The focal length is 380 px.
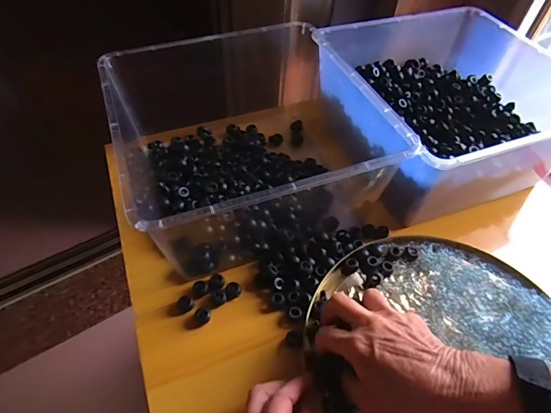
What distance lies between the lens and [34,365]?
3.482 ft

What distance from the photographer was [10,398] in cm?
100.5

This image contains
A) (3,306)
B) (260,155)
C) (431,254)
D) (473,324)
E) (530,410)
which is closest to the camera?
(530,410)

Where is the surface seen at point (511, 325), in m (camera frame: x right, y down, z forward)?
(0.254, 0.128, 0.408)

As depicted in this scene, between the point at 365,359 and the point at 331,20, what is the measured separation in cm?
58.4

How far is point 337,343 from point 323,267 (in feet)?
0.406

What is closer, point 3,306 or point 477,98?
point 477,98

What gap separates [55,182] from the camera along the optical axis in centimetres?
136.9

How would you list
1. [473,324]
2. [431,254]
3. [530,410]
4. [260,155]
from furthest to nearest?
[260,155] > [431,254] > [473,324] > [530,410]

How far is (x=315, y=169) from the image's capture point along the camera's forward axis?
1.820 feet

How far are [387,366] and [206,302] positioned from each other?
0.208 m

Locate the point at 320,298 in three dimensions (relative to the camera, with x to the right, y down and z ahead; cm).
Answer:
(5.2, 10.5, 43.5)

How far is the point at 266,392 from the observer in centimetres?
33.8

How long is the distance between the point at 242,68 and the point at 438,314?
660 millimetres

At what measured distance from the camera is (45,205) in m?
1.338

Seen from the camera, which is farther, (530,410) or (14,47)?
(14,47)

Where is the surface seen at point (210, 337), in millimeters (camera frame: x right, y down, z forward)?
(-71, 142, 412)

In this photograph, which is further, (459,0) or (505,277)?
(459,0)

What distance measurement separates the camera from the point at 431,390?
0.282 metres

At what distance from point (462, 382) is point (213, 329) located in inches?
9.74

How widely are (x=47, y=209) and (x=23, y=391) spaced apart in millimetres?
594

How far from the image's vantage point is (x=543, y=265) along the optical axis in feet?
4.394

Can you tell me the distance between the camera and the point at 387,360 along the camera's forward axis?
30.3 cm
